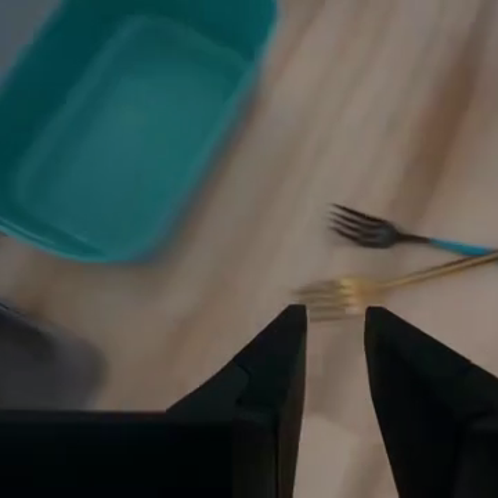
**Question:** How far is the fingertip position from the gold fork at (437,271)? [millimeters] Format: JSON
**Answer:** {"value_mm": 225}

